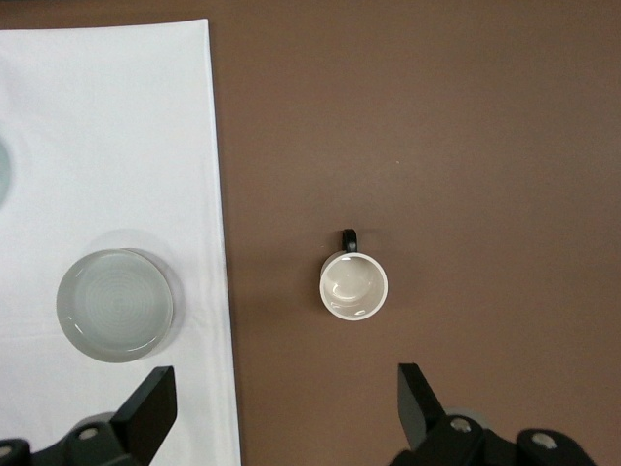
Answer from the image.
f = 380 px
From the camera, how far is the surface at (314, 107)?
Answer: 58.8 cm
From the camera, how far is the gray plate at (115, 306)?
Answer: 60.6 cm
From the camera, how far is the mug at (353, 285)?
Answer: 60.5 cm
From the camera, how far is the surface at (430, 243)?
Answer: 60.3 cm
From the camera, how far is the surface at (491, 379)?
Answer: 61.8 cm
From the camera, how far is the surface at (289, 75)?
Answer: 58.5 cm
